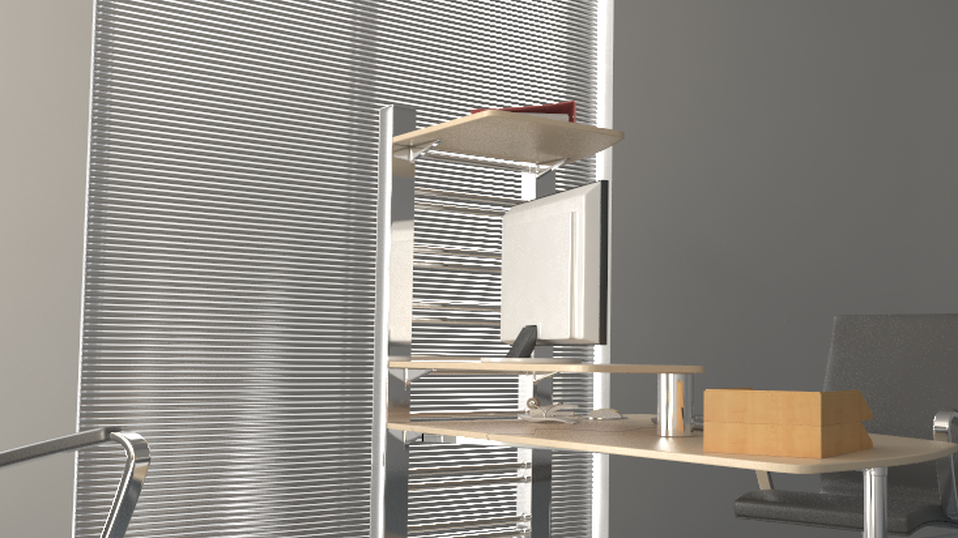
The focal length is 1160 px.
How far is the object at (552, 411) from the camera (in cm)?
319.1
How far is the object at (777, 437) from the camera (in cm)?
222.3
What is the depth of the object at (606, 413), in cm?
332.5
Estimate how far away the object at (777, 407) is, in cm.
222.7
